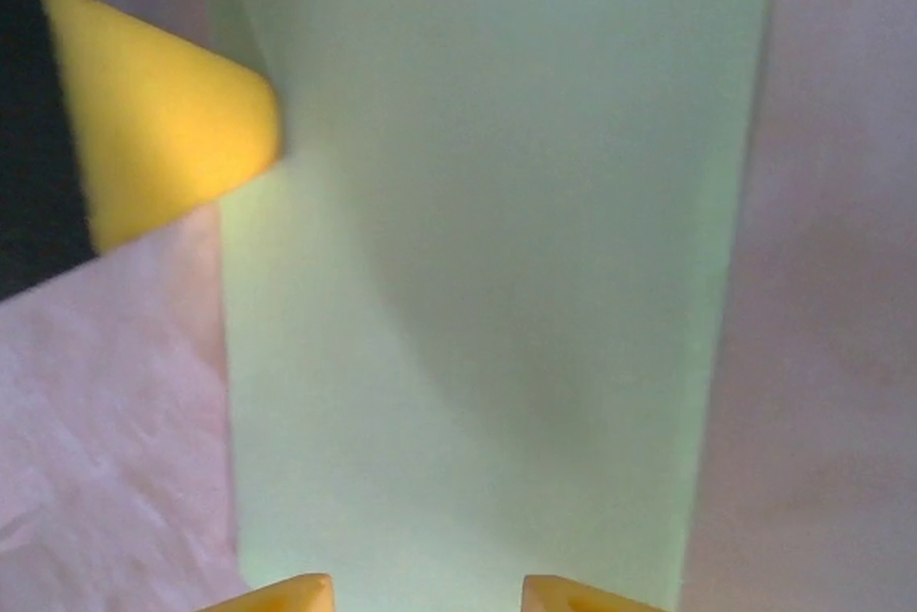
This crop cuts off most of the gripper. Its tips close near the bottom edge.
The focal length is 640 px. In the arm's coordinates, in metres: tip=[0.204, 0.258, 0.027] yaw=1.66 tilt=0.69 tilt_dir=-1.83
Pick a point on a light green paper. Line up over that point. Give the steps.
Light green paper: pixel (477, 261)
Spot straight below the gripper: (495, 556)
Error right in the picture ≈ -0.004 m
Error up in the picture ≈ 0.049 m
Picture right, in the arm's axes = (cos(yaw), sin(yaw)) = (cos(1.66), sin(1.66)) = (-0.089, 0.996)
Picture up, in the arm's axes = (-sin(yaw), cos(yaw)) = (-0.996, -0.089)
Move = error right · picture right + error up · picture up = -0.004 · (-0.089, 0.996) + 0.049 · (-0.996, -0.089) = (-0.048, -0.008) m
Goal = tip + move = (0.204, 0.258) + (-0.048, -0.008) = (0.156, 0.250) m
Distance to move = √((-0.048)² + (-0.008)²) = 0.049 m
Lined up before moving (within 0.02 m)? 0.049 ≥ 0.02, so no
